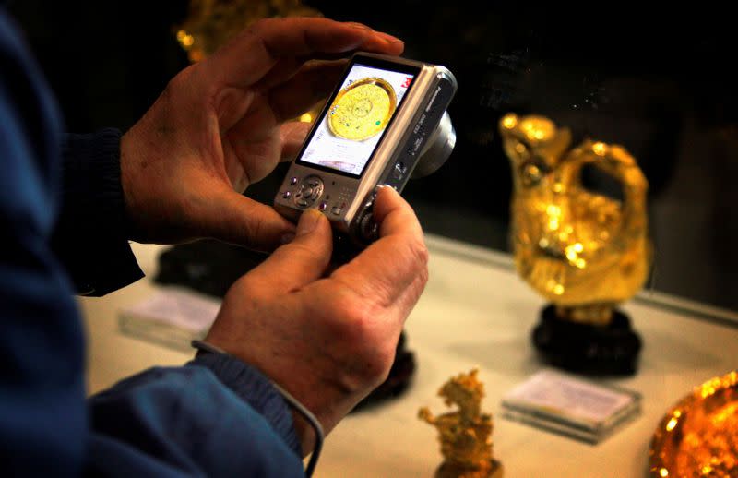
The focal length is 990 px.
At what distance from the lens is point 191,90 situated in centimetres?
58

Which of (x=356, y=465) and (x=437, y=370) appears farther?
(x=437, y=370)

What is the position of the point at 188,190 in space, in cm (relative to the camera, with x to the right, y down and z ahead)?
(-10, -3, 56)

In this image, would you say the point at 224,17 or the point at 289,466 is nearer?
the point at 289,466

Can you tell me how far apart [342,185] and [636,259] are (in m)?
0.48

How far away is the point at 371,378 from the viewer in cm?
43

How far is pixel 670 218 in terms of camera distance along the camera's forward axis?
3.84ft

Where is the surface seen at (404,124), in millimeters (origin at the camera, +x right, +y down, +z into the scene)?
(19, -61, 526)

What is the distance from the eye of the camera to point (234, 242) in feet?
1.83

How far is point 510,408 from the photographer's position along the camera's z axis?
2.73 feet

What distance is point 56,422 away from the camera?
0.90 ft

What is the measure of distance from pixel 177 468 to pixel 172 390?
0.03 meters

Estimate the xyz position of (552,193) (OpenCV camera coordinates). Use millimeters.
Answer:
(176, -44, 948)

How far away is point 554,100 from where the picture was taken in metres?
0.63

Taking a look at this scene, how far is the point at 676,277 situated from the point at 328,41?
28.3 inches

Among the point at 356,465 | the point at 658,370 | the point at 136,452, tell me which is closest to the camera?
the point at 136,452

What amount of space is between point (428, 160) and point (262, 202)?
0.33 feet

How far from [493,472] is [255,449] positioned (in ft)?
1.32

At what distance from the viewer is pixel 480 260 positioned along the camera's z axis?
1187mm

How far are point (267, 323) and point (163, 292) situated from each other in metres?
0.70

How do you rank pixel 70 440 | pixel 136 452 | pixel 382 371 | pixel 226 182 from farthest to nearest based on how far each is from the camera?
1. pixel 226 182
2. pixel 382 371
3. pixel 136 452
4. pixel 70 440

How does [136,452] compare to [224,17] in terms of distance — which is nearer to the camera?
[136,452]

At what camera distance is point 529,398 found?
2.73ft
